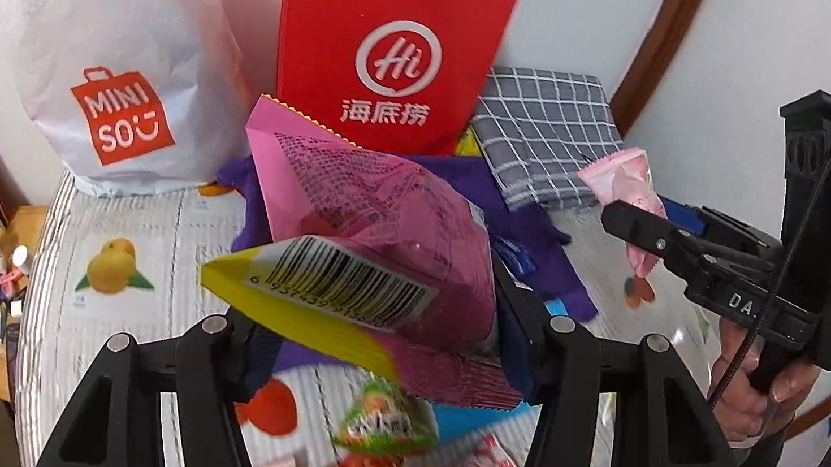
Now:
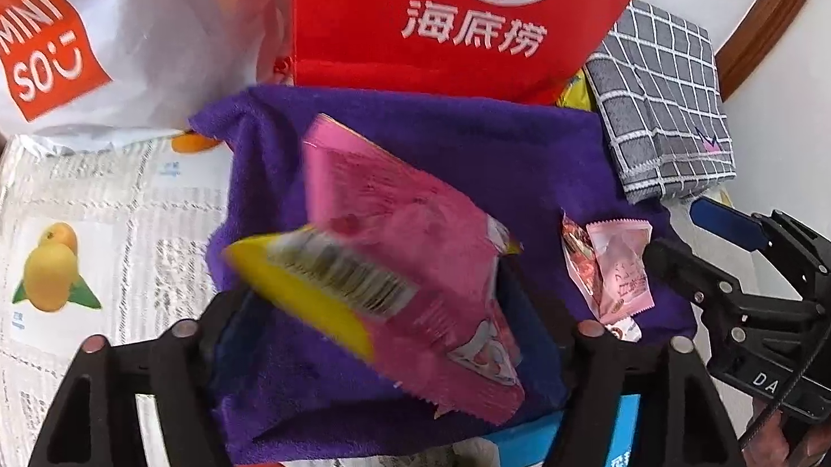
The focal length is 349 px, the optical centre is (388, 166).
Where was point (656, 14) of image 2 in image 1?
[539, 76]
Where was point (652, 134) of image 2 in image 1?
[526, 163]
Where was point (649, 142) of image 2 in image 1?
[522, 168]
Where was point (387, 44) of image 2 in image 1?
[332, 125]
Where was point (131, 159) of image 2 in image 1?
[171, 200]
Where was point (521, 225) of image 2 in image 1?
hidden
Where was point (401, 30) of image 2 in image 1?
[339, 117]
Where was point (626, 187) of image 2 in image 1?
[506, 201]
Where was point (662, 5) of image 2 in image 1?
[545, 67]
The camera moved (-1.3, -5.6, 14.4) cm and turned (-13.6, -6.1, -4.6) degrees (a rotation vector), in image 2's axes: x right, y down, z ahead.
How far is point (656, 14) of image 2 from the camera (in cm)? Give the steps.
Match in image 1: (539, 76)
Lens distortion: too large to triangulate
Depth by eye: about 30.9 cm
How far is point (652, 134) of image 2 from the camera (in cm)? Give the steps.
Match in image 1: (526, 163)
Lens distortion: too large to triangulate
Depth by eye: about 24.7 cm
